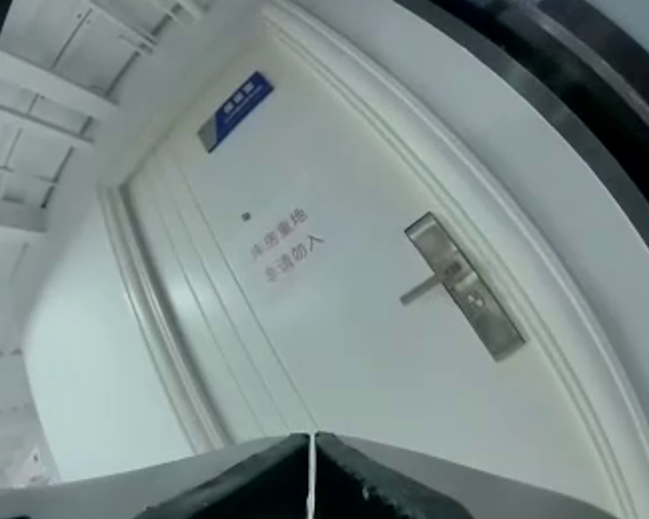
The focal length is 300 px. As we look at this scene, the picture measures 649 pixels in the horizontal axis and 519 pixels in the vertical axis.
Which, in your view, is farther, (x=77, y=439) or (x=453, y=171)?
(x=77, y=439)

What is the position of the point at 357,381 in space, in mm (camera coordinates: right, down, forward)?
(76, 269, 634)

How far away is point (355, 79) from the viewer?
72.6 centimetres

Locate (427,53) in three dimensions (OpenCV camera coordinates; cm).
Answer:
(26.2, -52.2, 68.3)

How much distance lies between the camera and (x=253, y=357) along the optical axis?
749 millimetres

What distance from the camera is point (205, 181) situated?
0.926 metres

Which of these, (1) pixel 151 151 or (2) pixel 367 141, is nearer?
(2) pixel 367 141

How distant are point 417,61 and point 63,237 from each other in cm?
173.7

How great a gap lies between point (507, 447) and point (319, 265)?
56.8 cm

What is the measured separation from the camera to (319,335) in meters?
0.688

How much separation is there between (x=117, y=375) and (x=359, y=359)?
0.913m

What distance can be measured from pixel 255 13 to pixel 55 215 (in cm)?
150.8

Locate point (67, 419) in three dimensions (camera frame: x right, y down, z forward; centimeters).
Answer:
(-126.4, 76.5, 106.7)

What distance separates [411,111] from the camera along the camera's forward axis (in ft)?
2.144

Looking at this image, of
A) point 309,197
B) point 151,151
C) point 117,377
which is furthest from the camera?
point 151,151

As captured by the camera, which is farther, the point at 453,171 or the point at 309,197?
the point at 309,197

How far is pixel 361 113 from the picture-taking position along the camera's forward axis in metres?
0.721

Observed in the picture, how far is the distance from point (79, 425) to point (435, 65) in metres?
1.891

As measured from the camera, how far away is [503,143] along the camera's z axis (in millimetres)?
581

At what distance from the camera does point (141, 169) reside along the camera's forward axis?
110.3 centimetres

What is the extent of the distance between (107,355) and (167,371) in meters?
0.389

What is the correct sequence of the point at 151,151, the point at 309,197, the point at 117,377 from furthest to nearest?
the point at 151,151, the point at 117,377, the point at 309,197

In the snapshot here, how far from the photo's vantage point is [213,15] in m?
1.098
